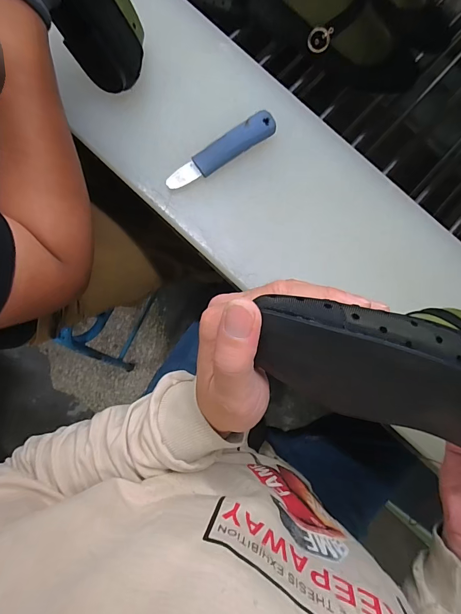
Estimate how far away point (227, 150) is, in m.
0.425
